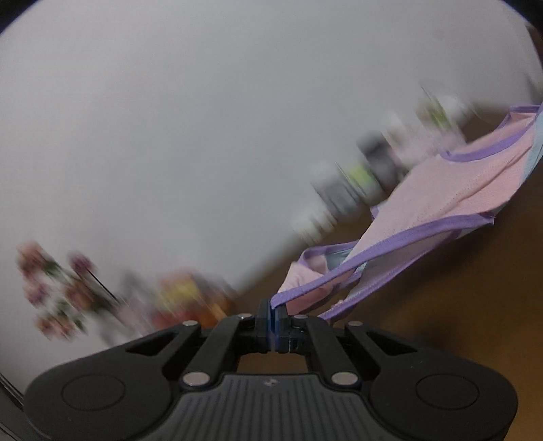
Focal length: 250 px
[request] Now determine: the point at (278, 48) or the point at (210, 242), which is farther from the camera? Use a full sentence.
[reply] In this photo, of the point at (278, 48) and the point at (210, 242), the more distant one is the point at (210, 242).
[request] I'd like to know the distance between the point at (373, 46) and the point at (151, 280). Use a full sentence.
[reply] The real-world distance between the point at (373, 46) and the point at (151, 280) is approximately 911 millimetres.
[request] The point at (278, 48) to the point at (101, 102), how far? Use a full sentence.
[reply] The straight-line distance between the point at (278, 48) and the point at (101, 102) is 499 millimetres.
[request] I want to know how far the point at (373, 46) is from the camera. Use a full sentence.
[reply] The point at (373, 46) appears at a camera distance of 493 millimetres.
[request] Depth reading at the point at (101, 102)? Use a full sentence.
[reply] Along the camera's viewing axis, the point at (101, 102) is 498 millimetres out.
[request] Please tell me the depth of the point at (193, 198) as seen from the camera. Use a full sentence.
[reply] In camera coordinates, the point at (193, 198) has a depth of 648 millimetres.
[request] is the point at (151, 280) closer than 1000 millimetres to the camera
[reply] yes
